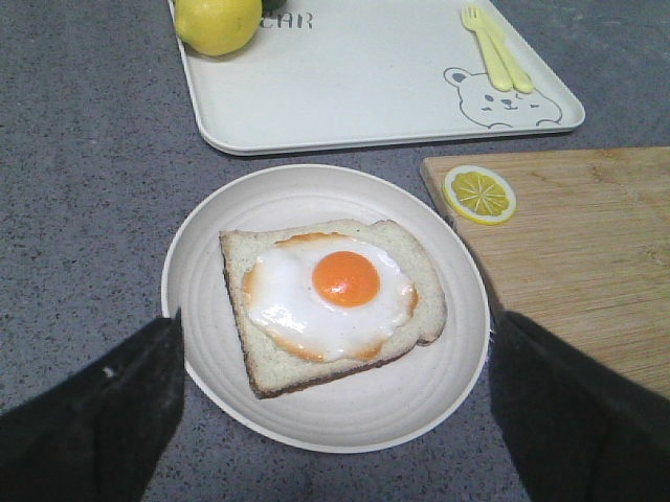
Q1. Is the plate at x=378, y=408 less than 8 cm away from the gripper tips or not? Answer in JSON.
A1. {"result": false}

